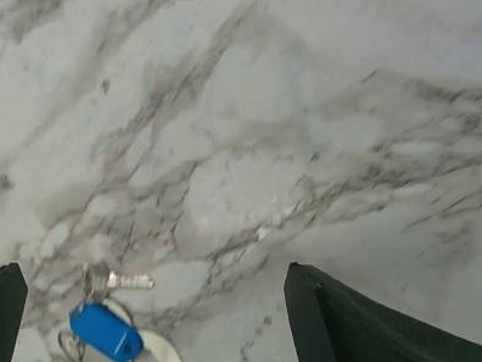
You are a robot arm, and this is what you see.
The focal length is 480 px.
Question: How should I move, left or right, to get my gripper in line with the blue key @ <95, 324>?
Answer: left

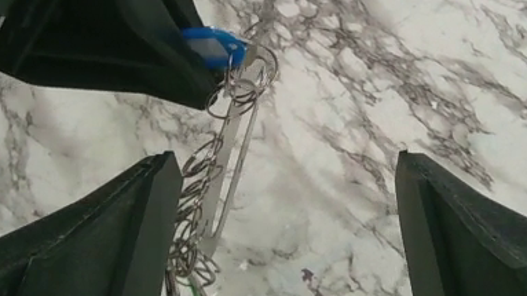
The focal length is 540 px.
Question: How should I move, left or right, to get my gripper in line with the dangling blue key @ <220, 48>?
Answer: left

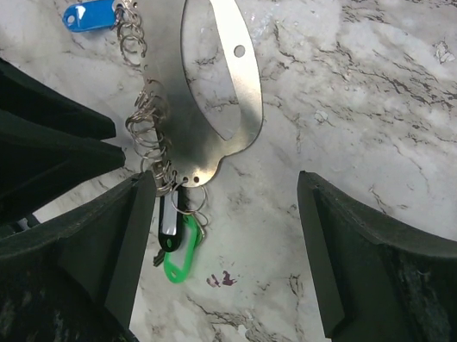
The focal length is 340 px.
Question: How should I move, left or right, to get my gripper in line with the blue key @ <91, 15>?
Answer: left

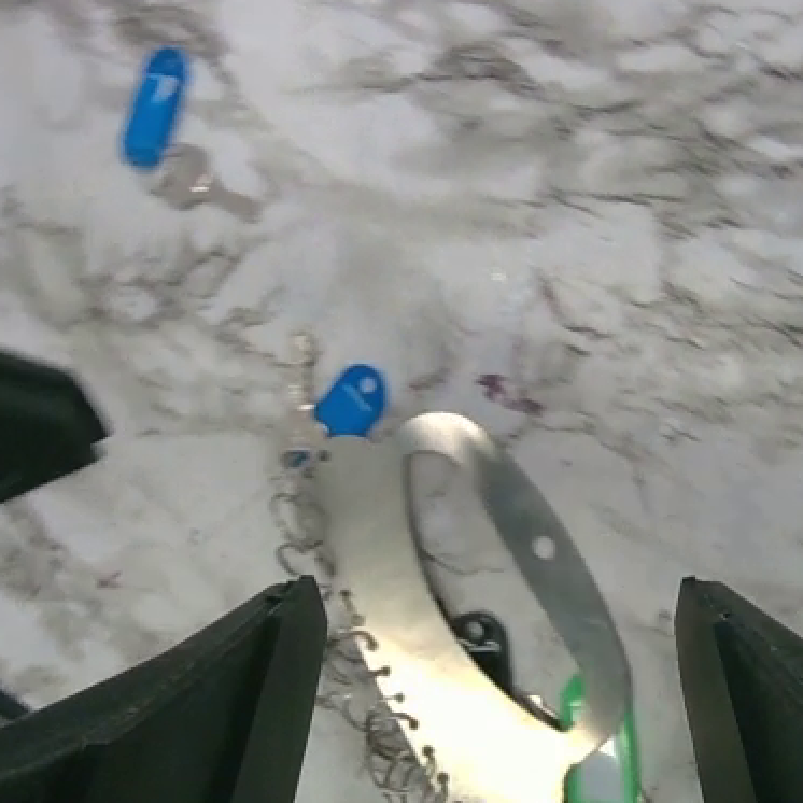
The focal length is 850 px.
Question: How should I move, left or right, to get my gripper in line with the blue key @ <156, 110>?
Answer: left

